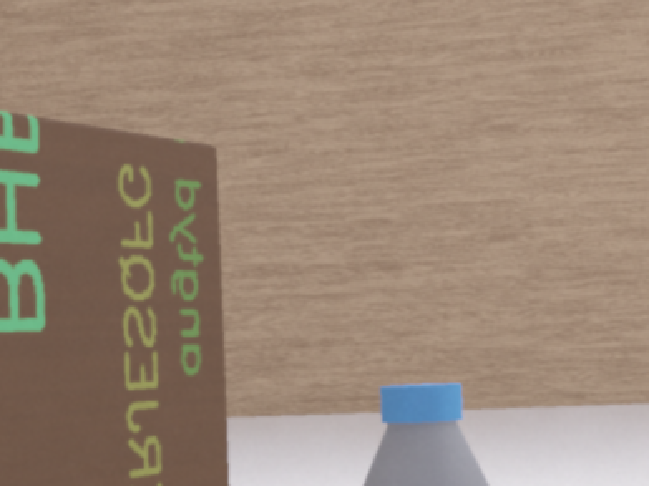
Depth to point [214, 410], please. Tell me briefly. Looks like 12.7 in.
What's the distance from my viewpoint to point [405, 428]? Tell me briefly. Around 24.7 in.
Which object lies further away from the lens, point [15, 224] or point [352, 447]? Answer in a sentence. Point [352, 447], it's more distant.
What's the distance to point [30, 243] from the camera position? Answer in a sentence. I'd say 10.9 in.
Please verify whether the lens is less than 22 in from point [12, 447]. Yes
